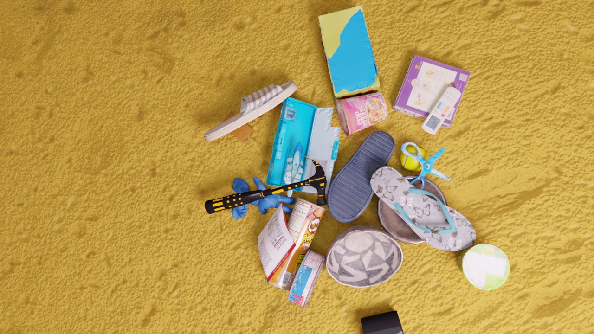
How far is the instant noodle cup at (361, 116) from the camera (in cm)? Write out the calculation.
Opposite edges: (339, 118), (386, 105)
Actual span across the view ~ 12.3 cm
Span in pixels = sqrt((386 - 339)**2 + (118 - 105)**2) = 49 px
Focal length ~ 430 px
Depth = focal length * actual span / span in pixels = 430 * 12.3 / 49 = 107.9 cm
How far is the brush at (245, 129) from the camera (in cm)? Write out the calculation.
Opposite edges: (225, 117), (257, 142)
Actual span across the view ~ 10.6 cm
Span in pixels = sqrt((257 - 225)**2 + (142 - 117)**2) = 41 px
Depth = focal length * actual span / span in pixels = 430 * 10.6 / 41 = 111.2 cm
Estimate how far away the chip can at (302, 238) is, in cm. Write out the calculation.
Opposite edges: (312, 203), (276, 287)
Actual span across the view ~ 22.5 cm
Span in pixels = sqrt((312 - 276)**2 + (287 - 203)**2) = 91 px
Depth = focal length * actual span / span in pixels = 430 * 22.5 / 91 = 106.3 cm
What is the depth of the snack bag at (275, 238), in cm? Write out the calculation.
Opposite edges: (282, 204), (267, 281)
Actual span across the view ~ 18.8 cm
Span in pixels = sqrt((282 - 267)**2 + (281 - 204)**2) = 78 px
Depth = focal length * actual span / span in pixels = 430 * 18.8 / 78 = 103.6 cm
